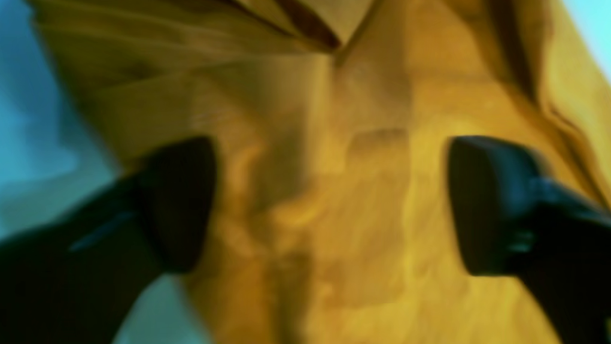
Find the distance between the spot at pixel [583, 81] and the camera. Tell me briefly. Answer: 131 mm.
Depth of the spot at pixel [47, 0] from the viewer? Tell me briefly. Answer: Estimated at 130 mm.
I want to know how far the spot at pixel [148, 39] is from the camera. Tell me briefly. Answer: The camera is 119 mm from the spot at pixel [148, 39].
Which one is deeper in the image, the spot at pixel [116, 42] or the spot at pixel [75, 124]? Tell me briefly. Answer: I think the spot at pixel [75, 124].
